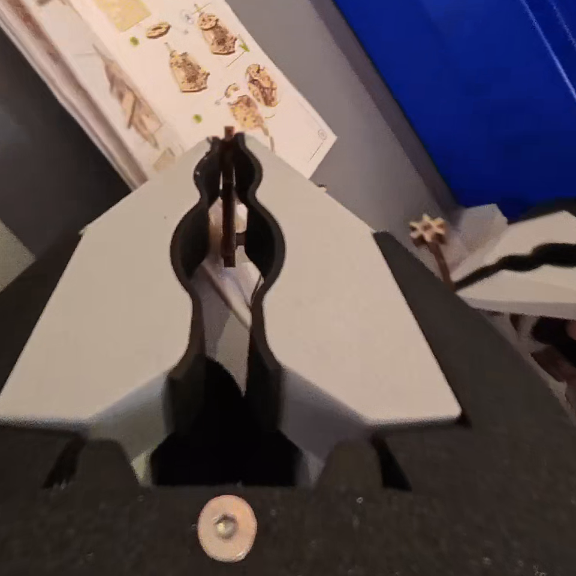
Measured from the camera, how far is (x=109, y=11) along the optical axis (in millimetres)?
188

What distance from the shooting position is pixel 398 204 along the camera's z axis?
327mm

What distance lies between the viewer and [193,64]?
21.9cm

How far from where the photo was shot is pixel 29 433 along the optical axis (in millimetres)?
64

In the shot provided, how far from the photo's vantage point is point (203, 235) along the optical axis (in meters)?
0.10

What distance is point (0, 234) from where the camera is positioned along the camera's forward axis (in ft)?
0.50

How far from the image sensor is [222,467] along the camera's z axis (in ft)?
0.66

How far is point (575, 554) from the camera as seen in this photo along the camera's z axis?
0.203ft

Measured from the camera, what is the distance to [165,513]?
0.182ft
